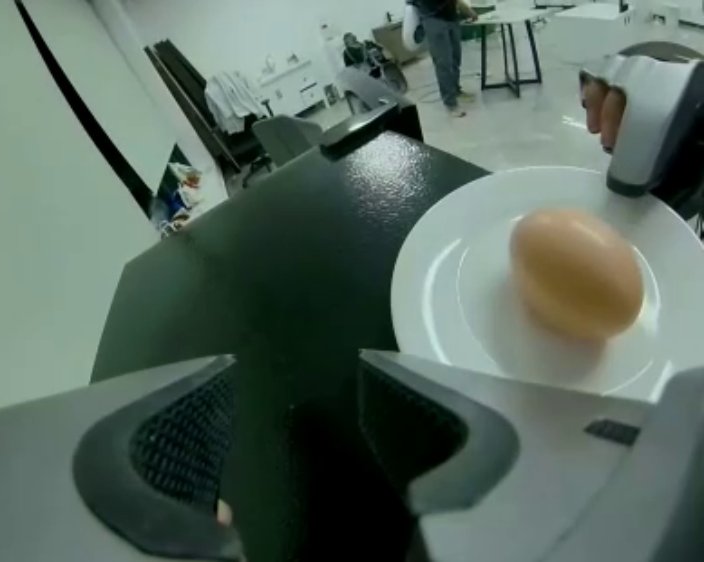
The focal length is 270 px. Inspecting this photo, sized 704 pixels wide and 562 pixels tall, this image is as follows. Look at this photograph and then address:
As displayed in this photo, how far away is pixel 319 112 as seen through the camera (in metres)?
3.484

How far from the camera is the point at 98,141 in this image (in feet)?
2.829

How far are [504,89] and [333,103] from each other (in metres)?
2.416

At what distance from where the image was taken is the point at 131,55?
1549 millimetres

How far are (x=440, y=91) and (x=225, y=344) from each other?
10.128 ft

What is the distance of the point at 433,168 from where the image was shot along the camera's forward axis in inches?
7.75

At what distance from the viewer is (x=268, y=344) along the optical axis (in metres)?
0.152

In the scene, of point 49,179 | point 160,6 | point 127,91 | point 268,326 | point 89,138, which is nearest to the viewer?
point 268,326

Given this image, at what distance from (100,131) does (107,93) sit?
1.763 ft

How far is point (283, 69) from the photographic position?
300.7cm

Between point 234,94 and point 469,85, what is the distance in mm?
2692

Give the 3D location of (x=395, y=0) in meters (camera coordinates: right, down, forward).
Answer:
(0.968, -4.490, 3.093)

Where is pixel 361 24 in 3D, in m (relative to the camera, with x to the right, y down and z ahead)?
(0.328, -3.936, 3.135)

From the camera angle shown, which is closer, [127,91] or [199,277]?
[199,277]

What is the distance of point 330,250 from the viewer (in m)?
0.181

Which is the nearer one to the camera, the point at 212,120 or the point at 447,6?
the point at 447,6

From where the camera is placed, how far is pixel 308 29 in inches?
113.46

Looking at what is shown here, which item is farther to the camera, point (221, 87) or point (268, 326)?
point (221, 87)

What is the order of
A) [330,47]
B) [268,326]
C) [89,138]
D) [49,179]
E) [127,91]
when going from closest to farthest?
[268,326] < [49,179] < [89,138] < [127,91] < [330,47]

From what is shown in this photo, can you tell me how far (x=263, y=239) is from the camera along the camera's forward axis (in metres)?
0.209

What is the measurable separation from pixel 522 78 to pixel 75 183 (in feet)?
12.678

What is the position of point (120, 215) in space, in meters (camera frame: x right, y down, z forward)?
(-1.018, -0.250, 0.919)

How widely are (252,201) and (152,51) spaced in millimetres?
3312
